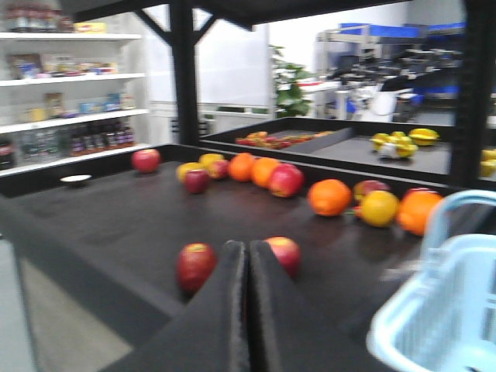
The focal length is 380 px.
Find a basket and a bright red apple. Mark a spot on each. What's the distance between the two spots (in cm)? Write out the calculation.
Basket: at (436, 325), depth ≈ 39.5 cm
Bright red apple: at (284, 248), depth ≈ 63.9 cm
Difference in the image plane ≈ 13.3 cm
Depth difference = 63.9 - 39.5 = 24.4 cm
Total distance = √(difference in the image plane² + depth difference²) = √(13.3² + 24.4²) = 27.8 cm
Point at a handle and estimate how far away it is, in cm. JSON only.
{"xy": [436, 232], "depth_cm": 35.8}
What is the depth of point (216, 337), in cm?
6.8
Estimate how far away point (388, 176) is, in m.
1.008
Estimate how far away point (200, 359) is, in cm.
6.0
